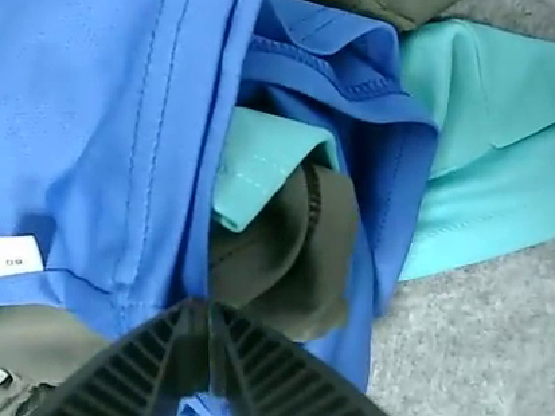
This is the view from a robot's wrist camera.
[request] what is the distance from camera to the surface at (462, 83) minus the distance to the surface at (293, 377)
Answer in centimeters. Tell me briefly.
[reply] by 10.8 centimeters
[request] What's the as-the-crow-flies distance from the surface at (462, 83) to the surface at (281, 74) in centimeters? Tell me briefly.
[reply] Roughly 8.9 centimeters in a straight line.
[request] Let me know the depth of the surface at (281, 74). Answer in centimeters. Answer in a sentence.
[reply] It's about 14.2 centimeters away.
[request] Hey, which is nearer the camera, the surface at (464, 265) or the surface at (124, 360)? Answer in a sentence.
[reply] It looks like the surface at (124, 360) is nearer.
